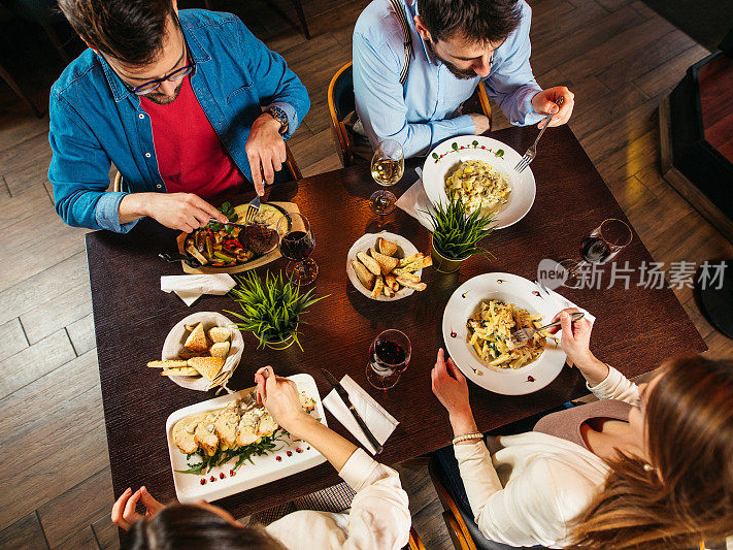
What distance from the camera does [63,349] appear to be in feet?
8.36

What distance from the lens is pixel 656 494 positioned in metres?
1.10

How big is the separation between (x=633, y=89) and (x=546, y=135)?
2299 millimetres

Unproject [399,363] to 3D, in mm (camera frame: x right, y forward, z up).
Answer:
(95, 1291, -258)

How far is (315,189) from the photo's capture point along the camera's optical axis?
168 centimetres

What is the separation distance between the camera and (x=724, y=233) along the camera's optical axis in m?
3.03

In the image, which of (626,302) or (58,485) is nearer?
(626,302)

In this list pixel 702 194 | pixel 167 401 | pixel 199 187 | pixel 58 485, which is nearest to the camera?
pixel 167 401

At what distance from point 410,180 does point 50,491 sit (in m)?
2.40

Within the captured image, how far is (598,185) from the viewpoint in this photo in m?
1.73

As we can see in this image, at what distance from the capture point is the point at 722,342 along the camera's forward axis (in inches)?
108

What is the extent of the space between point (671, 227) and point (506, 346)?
92.7 inches

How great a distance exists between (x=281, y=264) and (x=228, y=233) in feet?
0.72

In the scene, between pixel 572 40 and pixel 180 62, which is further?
pixel 572 40

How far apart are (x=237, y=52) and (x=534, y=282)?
137 centimetres

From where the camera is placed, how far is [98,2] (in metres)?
1.10

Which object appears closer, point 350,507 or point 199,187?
point 350,507

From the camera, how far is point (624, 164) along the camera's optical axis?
3.22 meters

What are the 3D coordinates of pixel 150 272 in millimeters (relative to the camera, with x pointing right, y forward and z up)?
(-752, 1516, 7)

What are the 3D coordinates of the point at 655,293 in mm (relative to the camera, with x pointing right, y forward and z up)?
(998, 1565, -64)

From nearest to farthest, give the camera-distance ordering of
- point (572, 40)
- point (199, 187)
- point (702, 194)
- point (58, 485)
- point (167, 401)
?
point (167, 401) → point (199, 187) → point (58, 485) → point (702, 194) → point (572, 40)

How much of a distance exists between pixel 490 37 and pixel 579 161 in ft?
2.05

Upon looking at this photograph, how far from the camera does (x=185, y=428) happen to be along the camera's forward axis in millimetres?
1276
